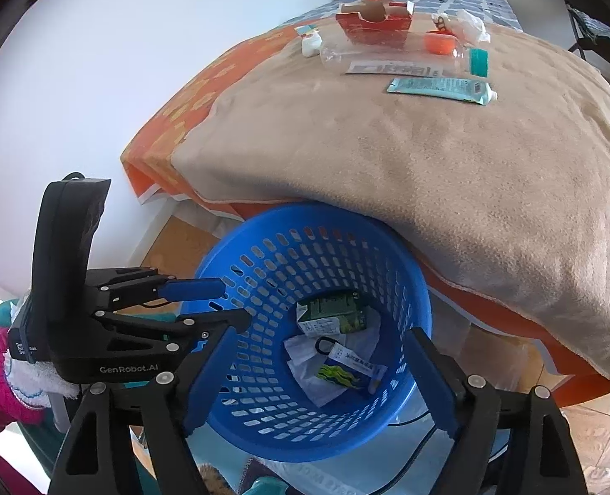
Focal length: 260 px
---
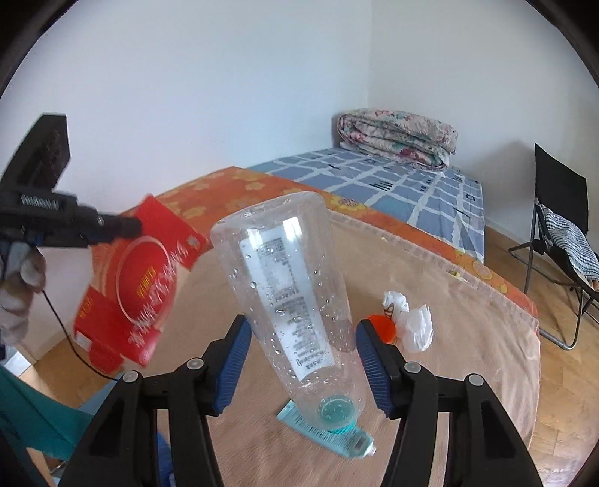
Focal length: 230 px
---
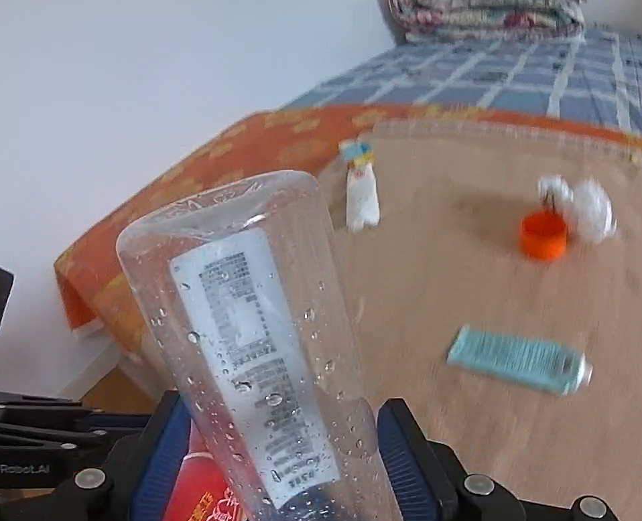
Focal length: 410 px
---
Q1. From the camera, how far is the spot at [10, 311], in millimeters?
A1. The camera is 705mm from the spot at [10, 311].

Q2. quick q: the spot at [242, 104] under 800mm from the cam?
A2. no

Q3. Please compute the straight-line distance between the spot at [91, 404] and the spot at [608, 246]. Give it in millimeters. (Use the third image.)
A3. Around 1027mm.

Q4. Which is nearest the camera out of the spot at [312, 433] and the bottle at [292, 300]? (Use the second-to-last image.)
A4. It looks like the bottle at [292, 300] is nearer.

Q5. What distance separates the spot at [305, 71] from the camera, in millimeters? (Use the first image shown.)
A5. I'd say 300mm.

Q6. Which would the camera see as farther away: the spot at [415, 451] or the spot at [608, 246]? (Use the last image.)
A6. Farther: the spot at [608, 246]

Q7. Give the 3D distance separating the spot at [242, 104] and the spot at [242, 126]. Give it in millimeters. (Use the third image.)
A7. I get 111mm.

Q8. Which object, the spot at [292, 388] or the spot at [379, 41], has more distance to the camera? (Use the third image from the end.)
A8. The spot at [292, 388] is more distant.

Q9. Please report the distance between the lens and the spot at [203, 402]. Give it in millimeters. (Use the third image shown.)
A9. Roughly 96mm.

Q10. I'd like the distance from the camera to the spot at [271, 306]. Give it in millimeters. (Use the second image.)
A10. It's 99mm away.

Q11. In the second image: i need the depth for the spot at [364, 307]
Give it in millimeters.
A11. Looks like 330mm.

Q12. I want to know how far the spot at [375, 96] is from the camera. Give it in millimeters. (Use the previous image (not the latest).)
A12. It's roughly 1430mm from the lens.

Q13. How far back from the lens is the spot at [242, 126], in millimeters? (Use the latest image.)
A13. It's roughly 990mm from the lens.

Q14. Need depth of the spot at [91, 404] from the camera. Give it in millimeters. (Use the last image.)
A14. 832mm.

